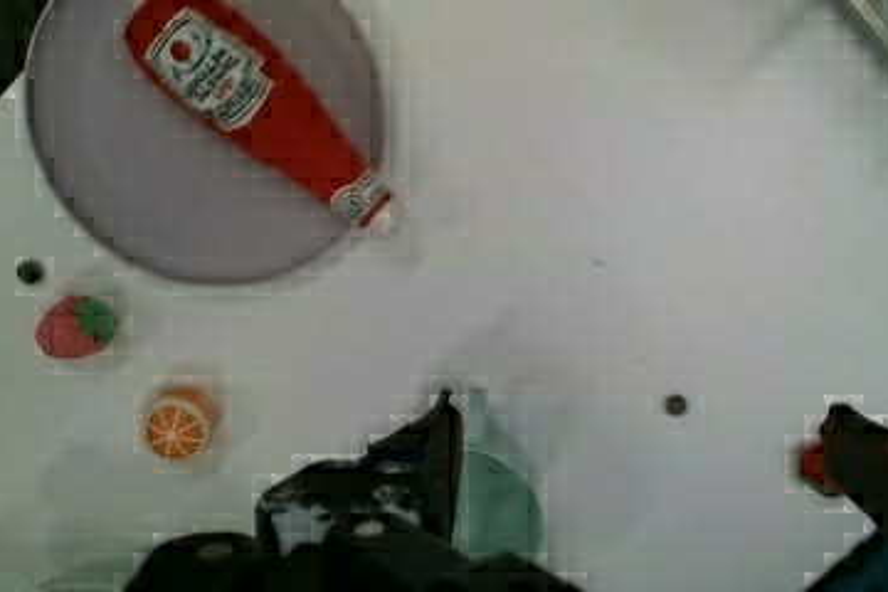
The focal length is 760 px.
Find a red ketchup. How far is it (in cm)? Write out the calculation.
Pixel: (201, 50)
Edges: (242, 147), (299, 76)
Apparent size = sqrt((299 - 242)**2 + (147 - 76)**2) = 91 px
Real size ~ 5.7 cm
Distance = focal length * real size / apparent size = 760 * 5.7 / 91 = 47.6 cm
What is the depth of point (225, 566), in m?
0.09
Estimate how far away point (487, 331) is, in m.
0.54
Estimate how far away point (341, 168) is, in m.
0.48
